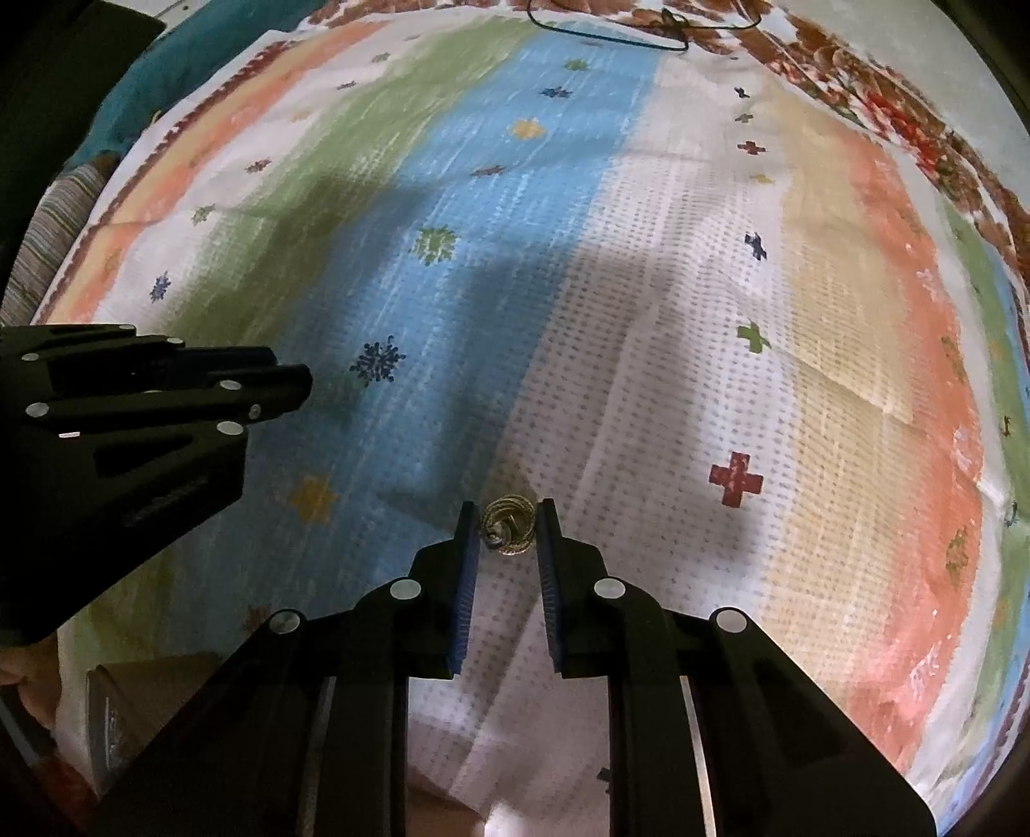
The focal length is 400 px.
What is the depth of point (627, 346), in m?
0.141
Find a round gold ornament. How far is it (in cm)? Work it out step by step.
Location: (508, 518)
Endpoints: (508, 495), (508, 555)
Size in pixels = 555 - 495 = 60 px
True size ≈ 2.0 cm
Distance = focal length · true size / size in pixels = 400 · 2.0 / 60 = 13.3 cm
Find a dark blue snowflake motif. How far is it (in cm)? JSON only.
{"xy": [377, 361], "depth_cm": 14.7}
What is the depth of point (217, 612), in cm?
11.5
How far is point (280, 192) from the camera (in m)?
0.185
